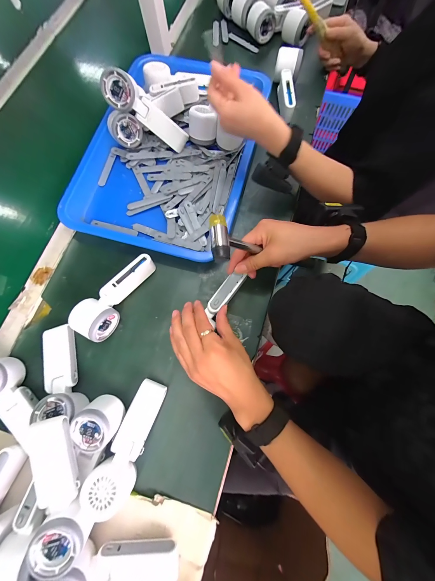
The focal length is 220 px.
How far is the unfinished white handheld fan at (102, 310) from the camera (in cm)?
37.5
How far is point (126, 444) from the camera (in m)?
0.30
